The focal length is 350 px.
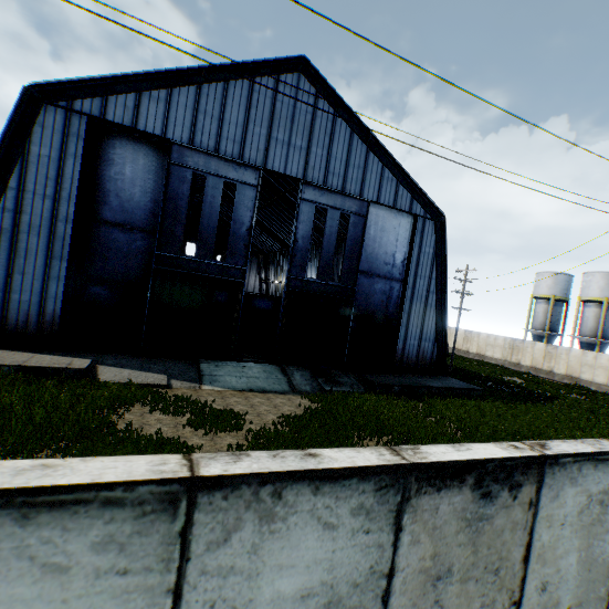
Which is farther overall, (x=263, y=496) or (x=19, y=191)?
(x=19, y=191)

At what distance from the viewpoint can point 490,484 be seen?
228 cm

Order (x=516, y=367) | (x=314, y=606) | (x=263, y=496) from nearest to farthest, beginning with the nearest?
1. (x=263, y=496)
2. (x=314, y=606)
3. (x=516, y=367)

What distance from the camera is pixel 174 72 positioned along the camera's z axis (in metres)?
17.1

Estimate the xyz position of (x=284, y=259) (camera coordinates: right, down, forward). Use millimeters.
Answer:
(-2984, -6978, 54658)

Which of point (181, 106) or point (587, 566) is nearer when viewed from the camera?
point (587, 566)

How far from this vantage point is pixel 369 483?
6.26ft

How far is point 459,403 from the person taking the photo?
738 inches

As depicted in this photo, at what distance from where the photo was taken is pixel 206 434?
10.8 meters

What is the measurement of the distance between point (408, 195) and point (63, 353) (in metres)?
21.0

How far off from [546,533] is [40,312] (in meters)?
19.1

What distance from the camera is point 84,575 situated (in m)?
1.41

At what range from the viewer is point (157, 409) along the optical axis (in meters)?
12.4

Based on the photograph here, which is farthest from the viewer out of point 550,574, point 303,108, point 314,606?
point 303,108

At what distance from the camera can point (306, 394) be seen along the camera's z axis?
1741 cm

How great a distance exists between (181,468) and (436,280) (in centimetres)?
2493

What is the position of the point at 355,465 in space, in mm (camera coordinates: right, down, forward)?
(273, 858, 1865)

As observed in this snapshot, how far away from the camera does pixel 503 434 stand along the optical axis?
14290 millimetres

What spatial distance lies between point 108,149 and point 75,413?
1258 cm

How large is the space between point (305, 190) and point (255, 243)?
1671 inches

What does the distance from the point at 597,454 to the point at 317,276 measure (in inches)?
725

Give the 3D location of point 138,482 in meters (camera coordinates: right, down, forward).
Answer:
(-0.68, 0.73, 1.46)

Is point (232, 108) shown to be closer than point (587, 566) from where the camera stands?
No
